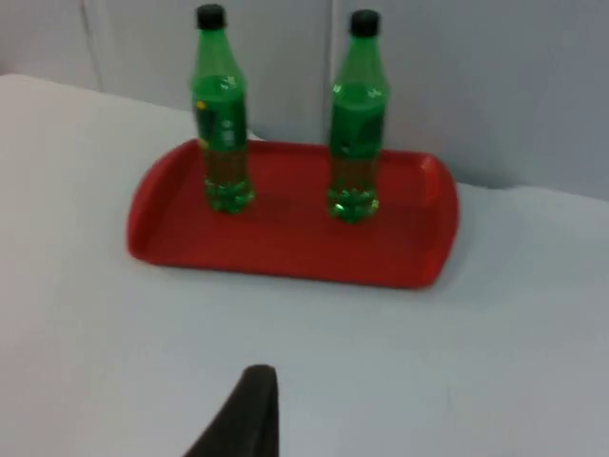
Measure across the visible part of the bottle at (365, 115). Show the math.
Physical size ≈ 5.5 cm
Edges: (332, 114), (384, 117)
Size in pixels = √((384 − 332)² + (117 − 114)²) = 52 px
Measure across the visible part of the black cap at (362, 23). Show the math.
Physical size ≈ 2.8 cm
Edges: (350, 23), (379, 23)
Size in pixels = 379 − 350 = 29 px
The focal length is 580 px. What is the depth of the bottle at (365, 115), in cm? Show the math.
Distance = focal length × physical size ÷ size in pixels = 580 × 5.5 ÷ 52 = 61.3 cm
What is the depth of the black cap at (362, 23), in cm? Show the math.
Distance = focal length × physical size ÷ size in pixels = 580 × 2.8 ÷ 29 = 56.0 cm
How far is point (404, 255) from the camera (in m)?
0.656
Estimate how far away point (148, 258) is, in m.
0.650
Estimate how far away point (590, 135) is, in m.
0.685
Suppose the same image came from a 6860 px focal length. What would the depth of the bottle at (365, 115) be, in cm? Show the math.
Distance = focal length × physical size ÷ size in pixels = 6860 × 5.5 ÷ 52 = 725.6 cm
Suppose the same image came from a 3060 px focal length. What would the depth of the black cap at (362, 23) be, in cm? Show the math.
Distance = focal length × physical size ÷ size in pixels = 3060 × 2.8 ÷ 29 = 295.4 cm
